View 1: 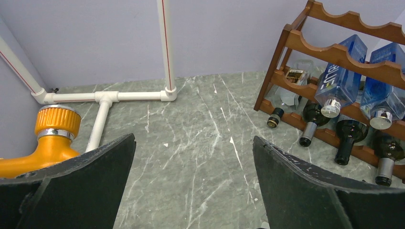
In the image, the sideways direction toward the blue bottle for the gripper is right.
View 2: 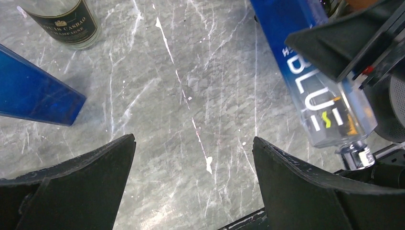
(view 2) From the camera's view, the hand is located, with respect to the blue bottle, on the right.
